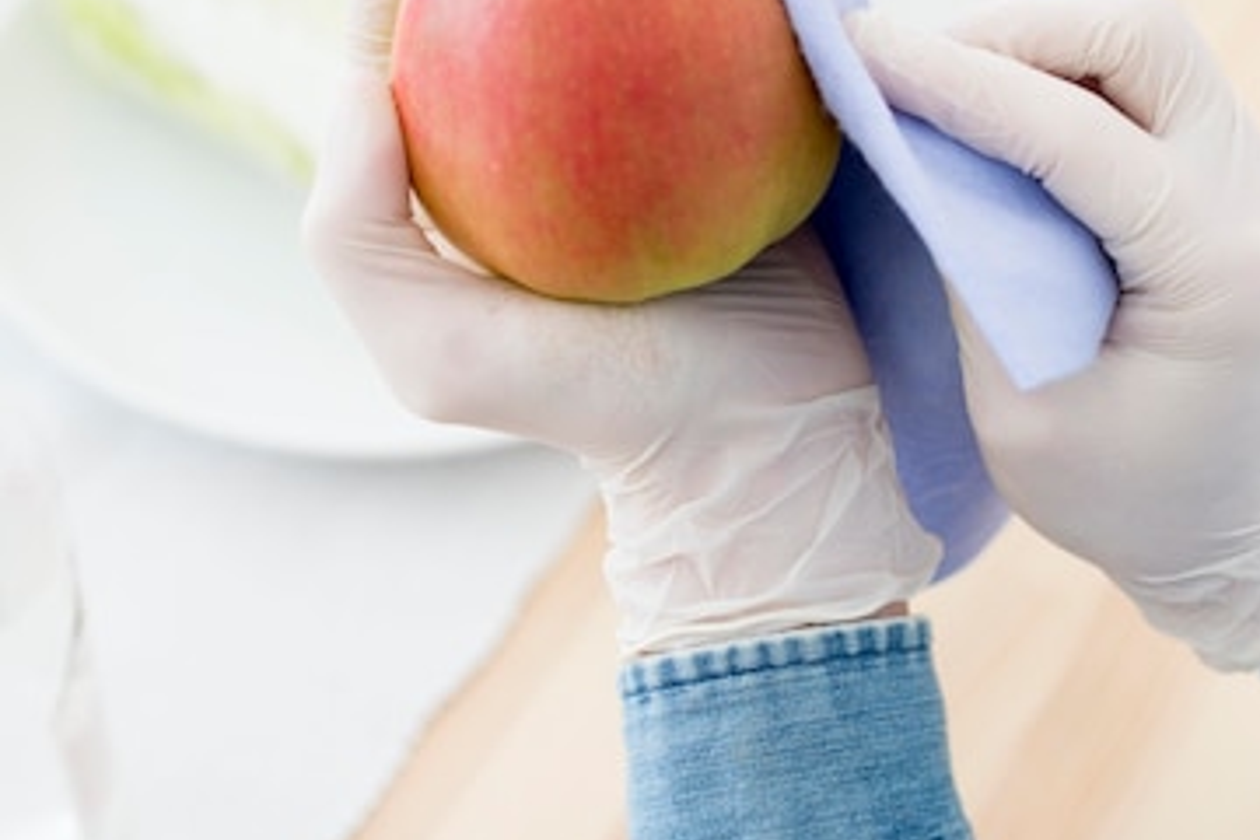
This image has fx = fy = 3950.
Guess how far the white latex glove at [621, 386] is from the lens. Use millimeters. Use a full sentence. The range from the camera to the white latex glove at [621, 386] is 796 mm.
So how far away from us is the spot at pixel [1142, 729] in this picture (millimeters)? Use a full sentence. Looking through the camera, the spot at pixel [1142, 729] is about 905 mm away.
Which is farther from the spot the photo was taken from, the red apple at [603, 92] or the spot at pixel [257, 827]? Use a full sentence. Of the pair the red apple at [603, 92] and the spot at pixel [257, 827], the one farther out is the spot at pixel [257, 827].
